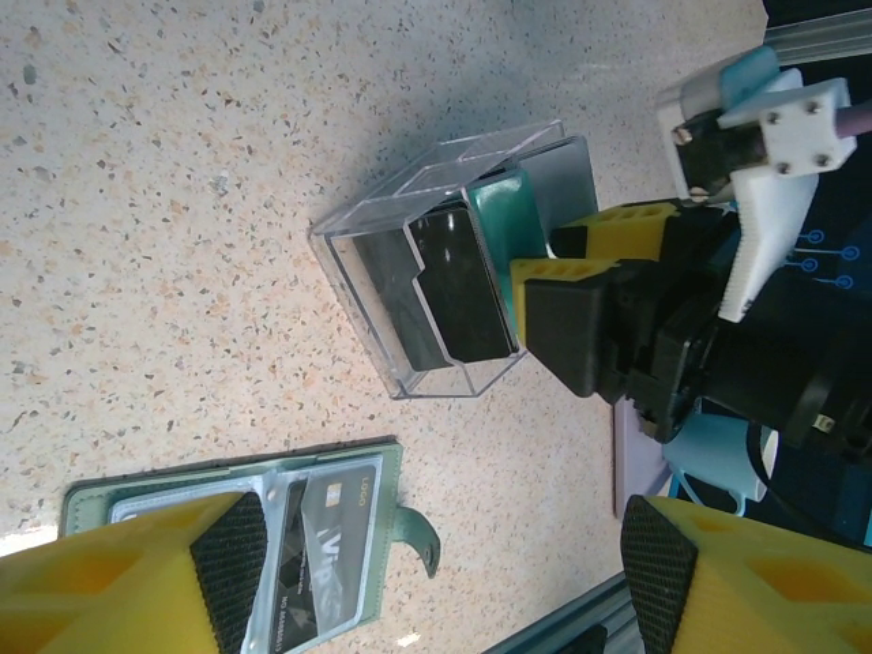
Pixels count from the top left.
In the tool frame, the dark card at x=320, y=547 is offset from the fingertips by 2.3 inches to the left, 5.5 inches down and 4.4 inches forward.
